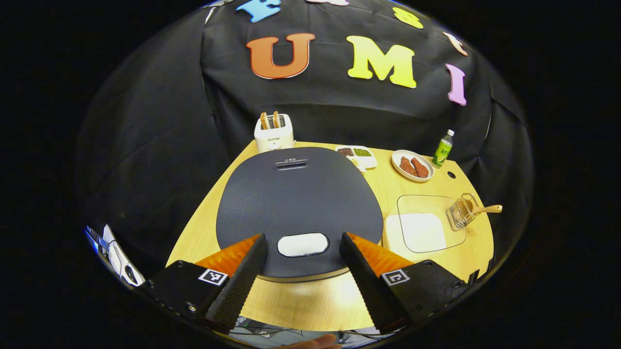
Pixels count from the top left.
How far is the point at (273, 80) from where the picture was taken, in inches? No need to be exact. about 20 inches
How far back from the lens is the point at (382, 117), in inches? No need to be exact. about 23 inches
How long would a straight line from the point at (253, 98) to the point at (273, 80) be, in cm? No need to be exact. about 13 centimetres
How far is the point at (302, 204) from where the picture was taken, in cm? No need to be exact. about 19 centimetres
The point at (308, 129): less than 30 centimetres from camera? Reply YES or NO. NO
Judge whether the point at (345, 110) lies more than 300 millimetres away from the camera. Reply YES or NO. YES
